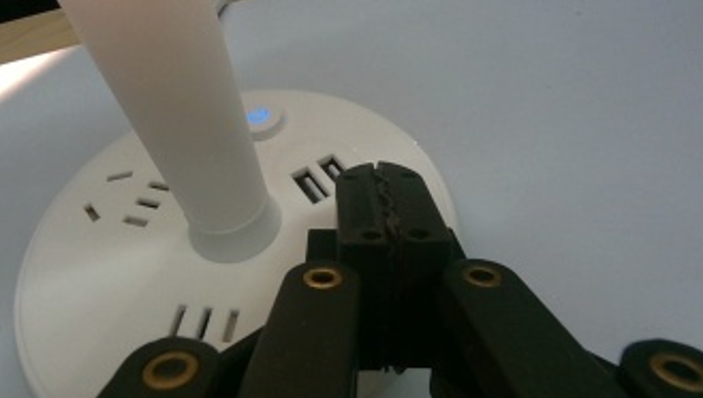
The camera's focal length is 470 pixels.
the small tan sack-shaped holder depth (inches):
not in the image
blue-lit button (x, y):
(259,116)
